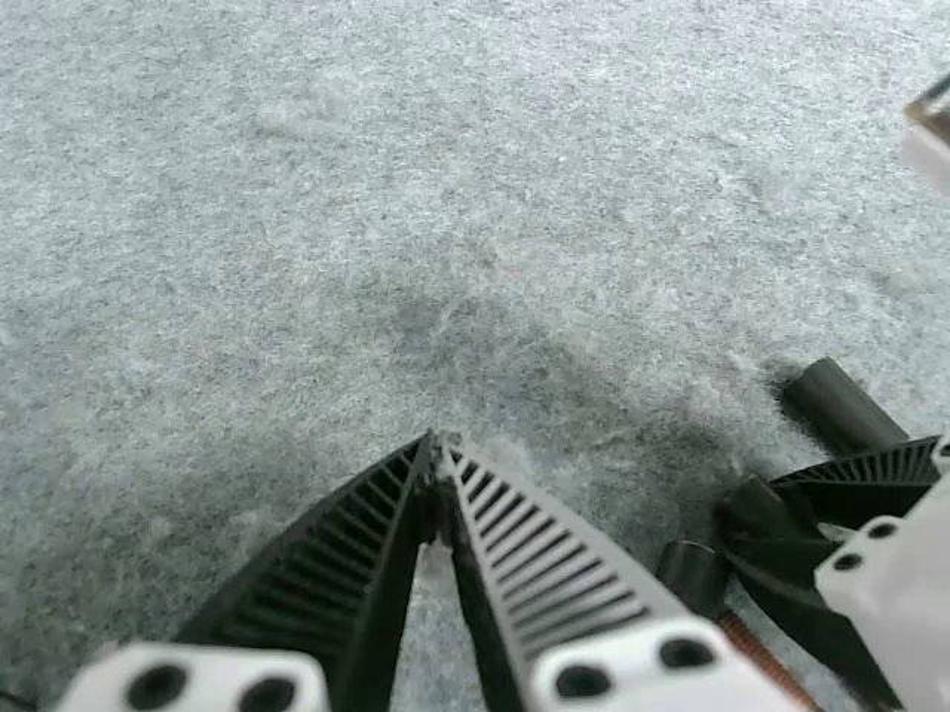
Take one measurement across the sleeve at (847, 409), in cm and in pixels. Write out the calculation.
Real size ~ 1.9 cm
Opposite edges: (819, 438), (864, 393)
Size in the image = sqrt((864 - 819)**2 + (438 - 393)**2) = 64 px
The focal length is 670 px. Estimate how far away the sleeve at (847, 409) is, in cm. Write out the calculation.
Depth = focal length * real size / size in the image = 670 * 1.9 / 64 = 19.9 cm
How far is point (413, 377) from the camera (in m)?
0.208
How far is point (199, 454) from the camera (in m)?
0.188
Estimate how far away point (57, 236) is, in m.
0.230
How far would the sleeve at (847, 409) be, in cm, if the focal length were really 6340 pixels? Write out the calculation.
Depth = focal length * real size / size in the image = 6340 * 1.9 / 64 = 188.2 cm
